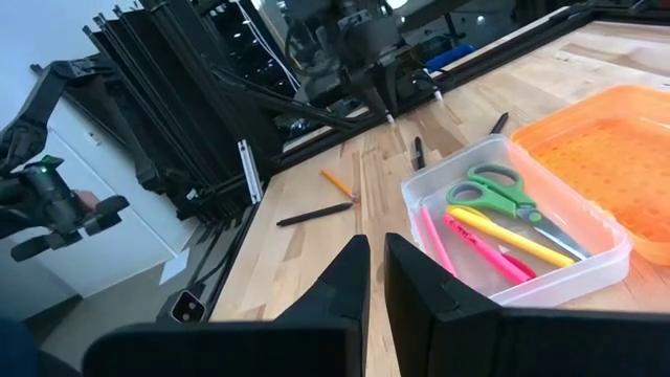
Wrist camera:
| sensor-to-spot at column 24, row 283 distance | 124.8 inches |
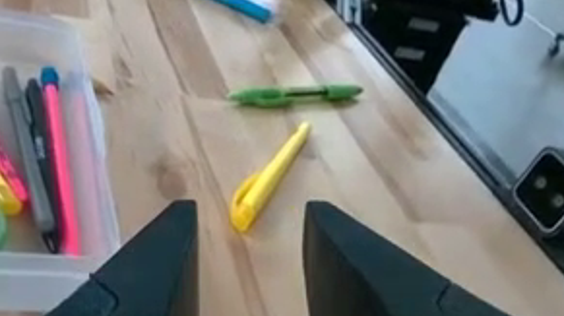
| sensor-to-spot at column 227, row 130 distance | 16.7 inches |
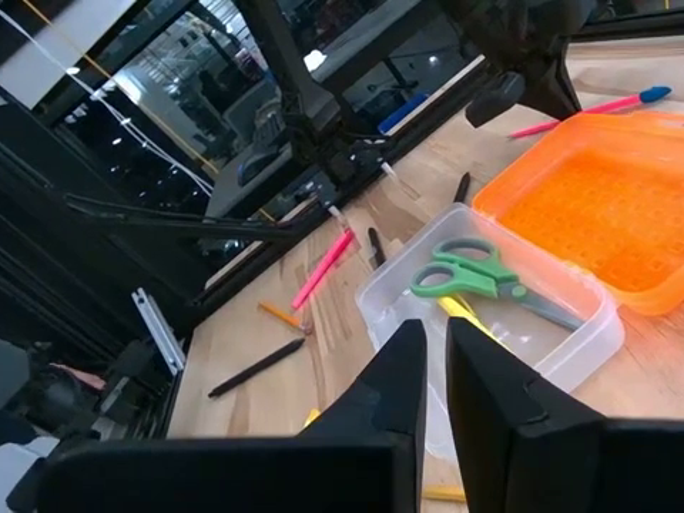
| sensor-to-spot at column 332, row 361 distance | 17.5 inches |
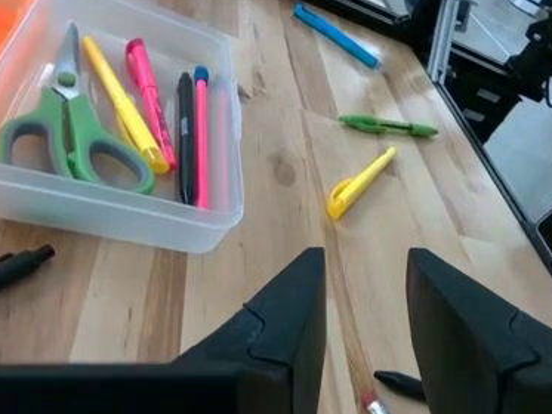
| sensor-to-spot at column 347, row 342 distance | 10.4 inches |
